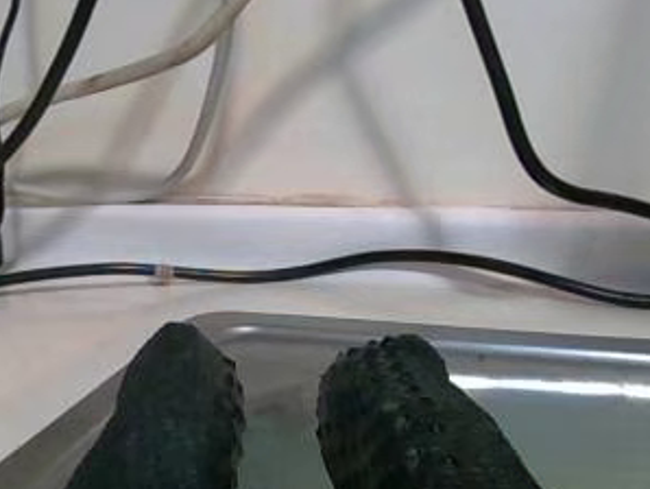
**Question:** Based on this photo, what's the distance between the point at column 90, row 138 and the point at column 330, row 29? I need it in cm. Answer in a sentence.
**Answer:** The actual distance between the point at column 90, row 138 and the point at column 330, row 29 is close to 14.0 cm.

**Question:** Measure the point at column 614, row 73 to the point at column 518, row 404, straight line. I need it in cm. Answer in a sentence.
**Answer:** Between the point at column 614, row 73 and the point at column 518, row 404, the distance is 15.6 cm.

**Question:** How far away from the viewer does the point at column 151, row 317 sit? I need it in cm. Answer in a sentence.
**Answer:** Relative to the camera, the point at column 151, row 317 sits at a depth of 39.0 cm.

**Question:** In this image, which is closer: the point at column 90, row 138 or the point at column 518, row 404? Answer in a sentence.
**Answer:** Comparing how far the point at column 90, row 138 and the point at column 518, row 404 are from the camera, the nearer is the point at column 518, row 404.

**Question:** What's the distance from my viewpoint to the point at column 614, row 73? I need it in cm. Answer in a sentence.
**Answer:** From the lens, the point at column 614, row 73 is about 39.2 cm away.

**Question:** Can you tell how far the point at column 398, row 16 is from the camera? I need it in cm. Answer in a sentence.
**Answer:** Along the camera's viewing axis, the point at column 398, row 16 is 41.1 cm out.

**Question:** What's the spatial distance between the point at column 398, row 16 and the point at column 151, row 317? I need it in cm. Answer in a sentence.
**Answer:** distance from the point at column 398, row 16 to the point at column 151, row 317 is roughly 17.7 cm

